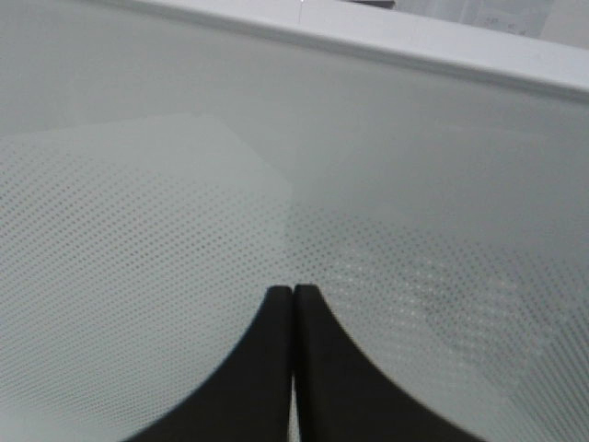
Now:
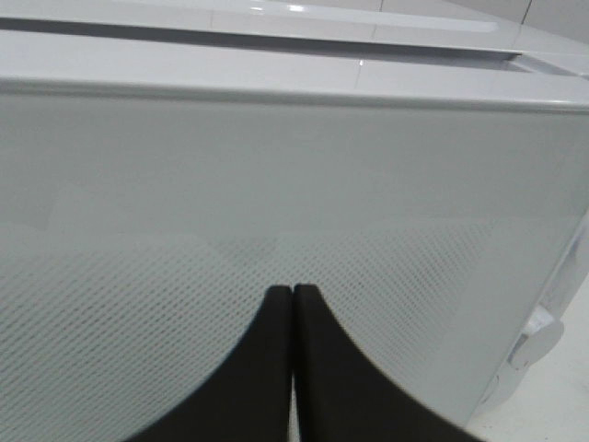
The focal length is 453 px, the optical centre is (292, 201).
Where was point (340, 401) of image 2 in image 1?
on the gripper
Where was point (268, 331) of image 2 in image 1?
on the gripper
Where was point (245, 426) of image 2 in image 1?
on the gripper
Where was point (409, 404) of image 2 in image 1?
on the gripper
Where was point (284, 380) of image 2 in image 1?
on the gripper
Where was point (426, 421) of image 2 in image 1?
on the gripper
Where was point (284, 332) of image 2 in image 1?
on the gripper
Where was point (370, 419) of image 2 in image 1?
on the gripper
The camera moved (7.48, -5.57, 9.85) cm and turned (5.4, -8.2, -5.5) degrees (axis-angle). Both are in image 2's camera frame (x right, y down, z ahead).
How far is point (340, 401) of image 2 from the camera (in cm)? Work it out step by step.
Same point in image 1: it moves with the camera, so can't triangulate
Estimated depth ≈ 6.8 cm
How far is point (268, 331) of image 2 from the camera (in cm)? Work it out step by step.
Same point in image 1: it moves with the camera, so can't triangulate
Estimated depth ≈ 9.2 cm
